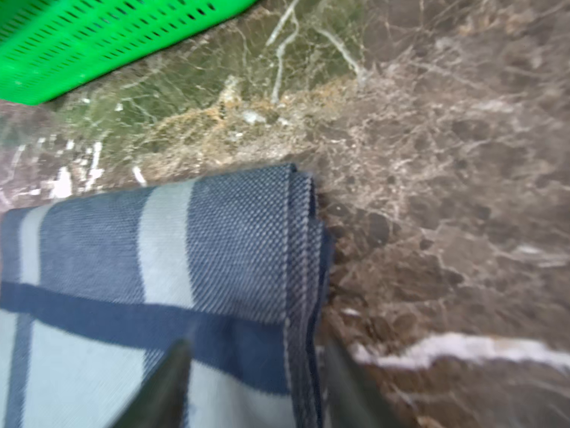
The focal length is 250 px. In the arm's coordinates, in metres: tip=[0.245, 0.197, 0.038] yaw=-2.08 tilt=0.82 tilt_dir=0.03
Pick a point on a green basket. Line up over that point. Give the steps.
Green basket: pixel (10, 41)
Where the gripper would land: (284, 336)
Error right in the picture ≈ -0.156 m
Error up in the picture ≈ 0.162 m
Picture right, in the arm's axes = (cos(yaw), sin(yaw)) = (cos(-2.08), sin(-2.08)) = (-0.487, -0.873)
Picture up, in the arm's axes = (-sin(yaw), cos(yaw)) = (0.873, -0.487)
Move = error right × picture right + error up × picture up = -0.156 × (-0.487, -0.873) + 0.162 × (0.873, -0.487) = (0.217, 0.057) m
New position = tip + move = (0.245, 0.197) + (0.217, 0.057) = (0.462, 0.254) m
Distance to move = √(0.217² + 0.057²) = 0.224 m
Lined up already (within 0.02 m)? 0.224 ≥ 0.02, so no
